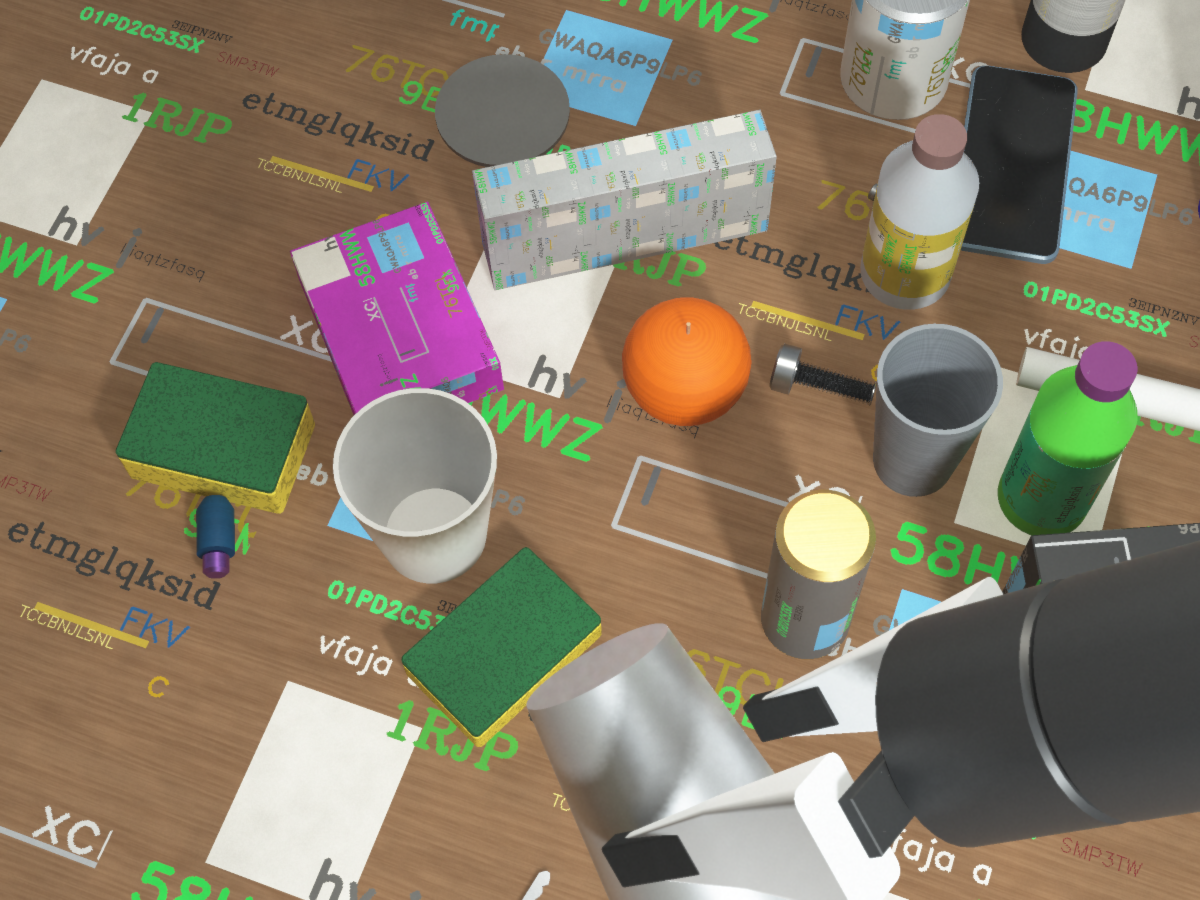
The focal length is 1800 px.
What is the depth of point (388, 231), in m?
1.147
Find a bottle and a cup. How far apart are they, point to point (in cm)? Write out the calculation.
Bottle: at (920, 216), depth: about 106.5 cm
Cup: at (641, 747), depth: about 63.4 cm
Difference in the image plane: about 30.0 cm
Depth difference = 106.5 - 63.4 = 43.1 cm
Distance = sqrt(difference in the image plane^2 + depth difference^2) = sqrt(30.0^2 + 43.1^2) = 52.5 cm
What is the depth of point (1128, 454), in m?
1.113
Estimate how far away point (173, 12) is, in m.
1.275
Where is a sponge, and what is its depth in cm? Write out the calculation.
Position in the image: (216, 437)
Opposite edges: (129, 416), (302, 457)
Size in pixels = sqrt((302 - 129)^2 + (457 - 416)^2) = 178 px
Real size: about 10.7 cm
Depth = focal length * real size / size in pixels = 1800 * 10.7 / 178 = 108.2 cm
